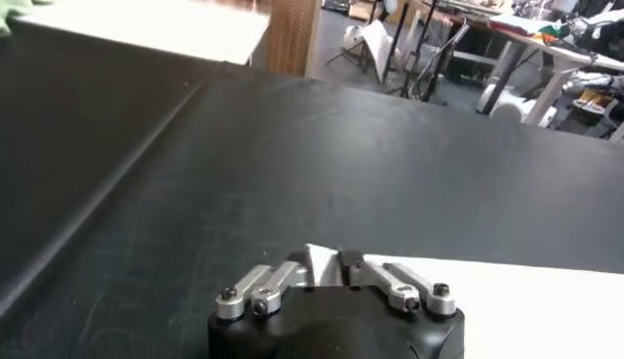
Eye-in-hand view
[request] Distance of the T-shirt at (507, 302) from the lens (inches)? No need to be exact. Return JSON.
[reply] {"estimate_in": 10}
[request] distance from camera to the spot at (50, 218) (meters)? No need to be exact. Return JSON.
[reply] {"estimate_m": 0.23}
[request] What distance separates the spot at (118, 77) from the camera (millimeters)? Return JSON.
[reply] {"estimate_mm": 415}
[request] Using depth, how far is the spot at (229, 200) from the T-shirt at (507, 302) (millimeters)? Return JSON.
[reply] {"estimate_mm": 235}
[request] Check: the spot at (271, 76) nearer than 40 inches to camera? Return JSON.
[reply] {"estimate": true}
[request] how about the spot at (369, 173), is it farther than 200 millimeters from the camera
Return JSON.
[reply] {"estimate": true}
